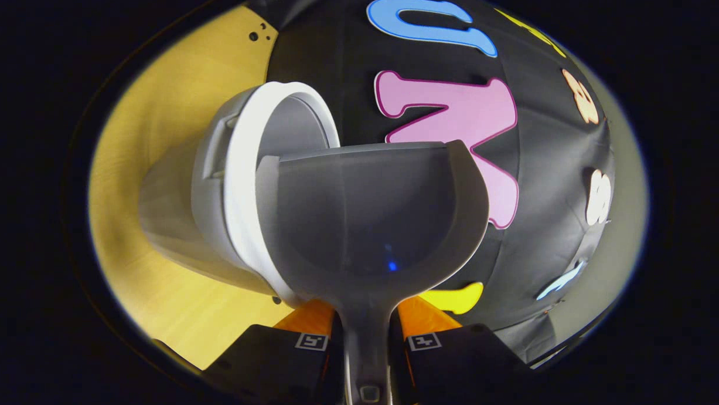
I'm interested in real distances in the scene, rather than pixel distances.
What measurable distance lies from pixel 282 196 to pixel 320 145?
0.307ft

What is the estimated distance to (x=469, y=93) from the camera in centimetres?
22.2

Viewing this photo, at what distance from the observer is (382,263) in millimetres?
143

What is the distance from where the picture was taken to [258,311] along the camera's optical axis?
291 millimetres

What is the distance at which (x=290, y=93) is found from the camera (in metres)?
0.093

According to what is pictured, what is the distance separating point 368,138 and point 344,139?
45mm

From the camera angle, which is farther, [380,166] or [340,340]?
[380,166]

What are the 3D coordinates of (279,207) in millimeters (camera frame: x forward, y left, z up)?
(165, 75, -5)

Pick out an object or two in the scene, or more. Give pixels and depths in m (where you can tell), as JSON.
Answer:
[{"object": "garbage bin", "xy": [181, 206]}, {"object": "dustpan", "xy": [369, 223], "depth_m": 0.155}]

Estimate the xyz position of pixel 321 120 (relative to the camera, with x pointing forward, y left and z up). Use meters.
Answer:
(0.185, 0.042, 0.103)

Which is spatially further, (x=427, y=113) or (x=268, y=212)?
(x=427, y=113)

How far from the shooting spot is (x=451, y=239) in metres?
0.134

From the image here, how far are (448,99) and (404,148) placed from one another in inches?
7.07

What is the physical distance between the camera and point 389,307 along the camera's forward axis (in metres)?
0.099

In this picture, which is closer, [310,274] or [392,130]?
[310,274]

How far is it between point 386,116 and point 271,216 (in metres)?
0.245

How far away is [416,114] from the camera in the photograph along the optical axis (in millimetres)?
264

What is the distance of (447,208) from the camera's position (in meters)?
0.147
